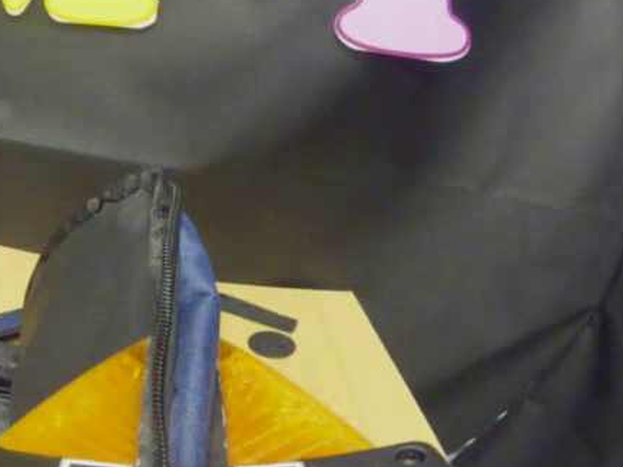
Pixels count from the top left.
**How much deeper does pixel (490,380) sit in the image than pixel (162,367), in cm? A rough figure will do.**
61

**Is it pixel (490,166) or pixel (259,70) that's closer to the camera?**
pixel (259,70)

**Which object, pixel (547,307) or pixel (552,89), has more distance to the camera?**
pixel (547,307)

